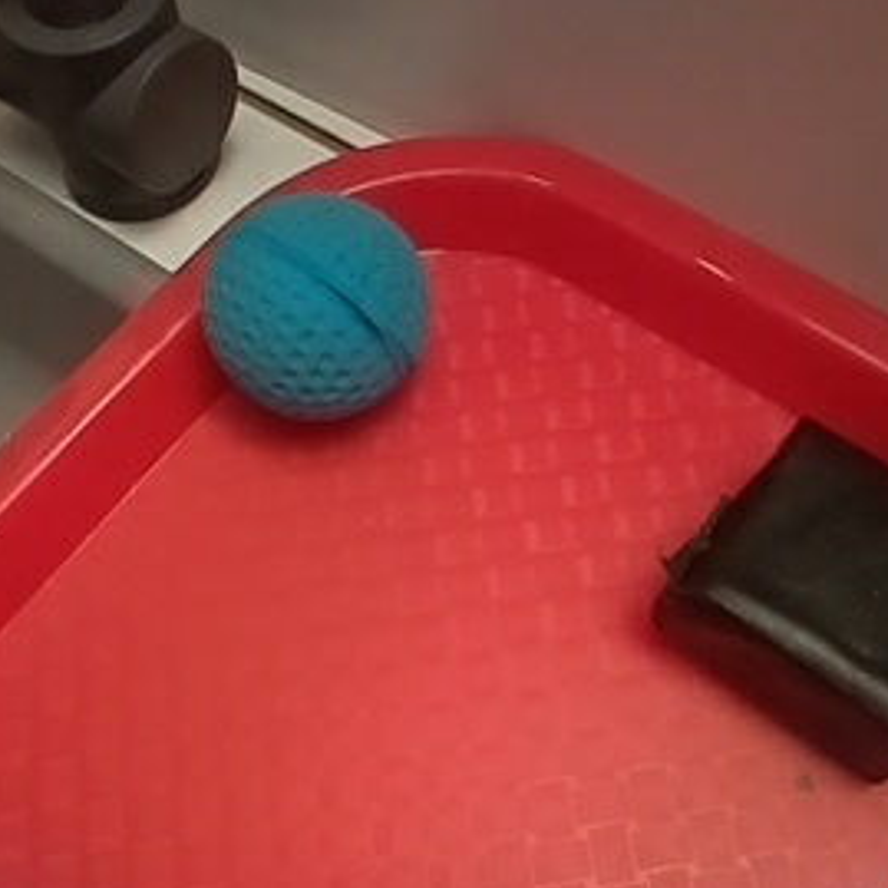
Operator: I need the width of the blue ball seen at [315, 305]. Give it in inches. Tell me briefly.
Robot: roughly 1.5 inches
